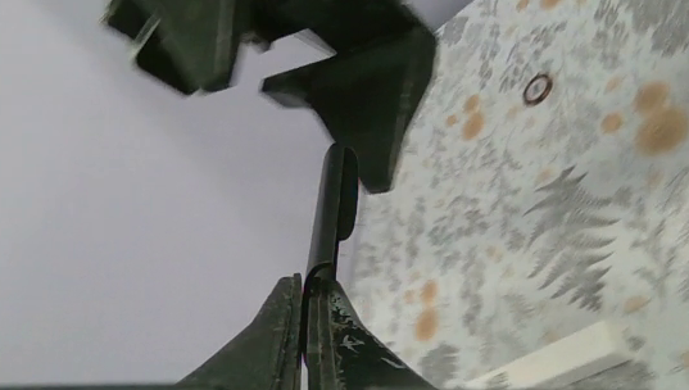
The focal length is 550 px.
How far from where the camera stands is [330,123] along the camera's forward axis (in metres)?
0.252

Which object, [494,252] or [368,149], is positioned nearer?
[368,149]

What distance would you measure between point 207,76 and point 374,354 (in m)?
0.107

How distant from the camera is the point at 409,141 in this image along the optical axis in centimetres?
85.1

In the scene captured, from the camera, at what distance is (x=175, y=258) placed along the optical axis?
731 millimetres

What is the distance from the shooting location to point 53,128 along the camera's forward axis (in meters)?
0.699

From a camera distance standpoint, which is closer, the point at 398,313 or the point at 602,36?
the point at 602,36

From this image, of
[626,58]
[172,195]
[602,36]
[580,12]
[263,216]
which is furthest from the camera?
[263,216]

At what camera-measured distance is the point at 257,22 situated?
0.930ft

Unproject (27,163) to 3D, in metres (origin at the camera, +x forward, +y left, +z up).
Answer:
(0.668, 0.394, 0.039)

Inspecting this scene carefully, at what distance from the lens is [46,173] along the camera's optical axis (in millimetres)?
676

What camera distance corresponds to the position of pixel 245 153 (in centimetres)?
84.6

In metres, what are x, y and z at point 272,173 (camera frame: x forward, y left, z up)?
(0.860, 0.113, 0.032)

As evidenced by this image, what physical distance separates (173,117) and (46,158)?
18.5 centimetres

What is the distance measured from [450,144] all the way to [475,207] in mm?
127

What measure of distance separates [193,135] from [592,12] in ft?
1.765

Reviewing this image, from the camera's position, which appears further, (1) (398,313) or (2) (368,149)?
(1) (398,313)

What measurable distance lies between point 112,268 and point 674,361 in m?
0.603

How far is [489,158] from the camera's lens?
0.674 metres

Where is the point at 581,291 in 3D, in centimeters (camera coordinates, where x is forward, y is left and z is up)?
(48.6, -20.7, -8.5)

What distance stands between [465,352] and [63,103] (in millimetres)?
591

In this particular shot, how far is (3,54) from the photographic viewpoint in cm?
69.5

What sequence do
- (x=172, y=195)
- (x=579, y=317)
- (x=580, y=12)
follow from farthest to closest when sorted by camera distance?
(x=172, y=195) > (x=580, y=12) > (x=579, y=317)
